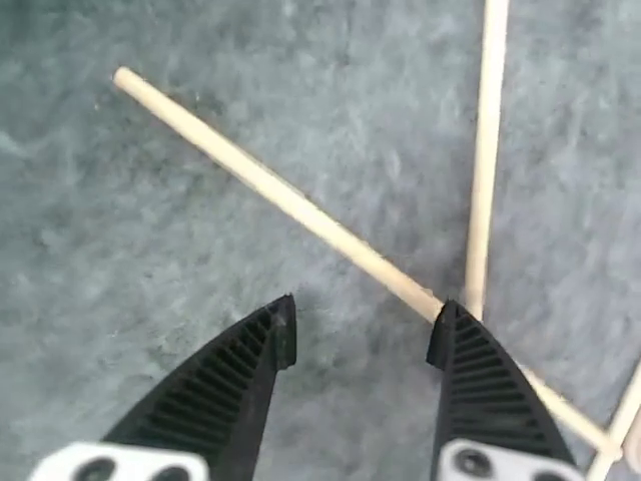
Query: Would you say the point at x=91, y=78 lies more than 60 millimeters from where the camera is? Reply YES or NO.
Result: YES
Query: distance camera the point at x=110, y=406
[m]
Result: about 0.138 meters
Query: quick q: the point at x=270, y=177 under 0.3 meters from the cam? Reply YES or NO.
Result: YES
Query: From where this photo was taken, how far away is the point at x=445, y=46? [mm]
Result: about 138 millimeters
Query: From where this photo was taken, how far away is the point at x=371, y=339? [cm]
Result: about 15.5 centimeters
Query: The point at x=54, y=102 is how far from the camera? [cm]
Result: about 11.7 centimeters
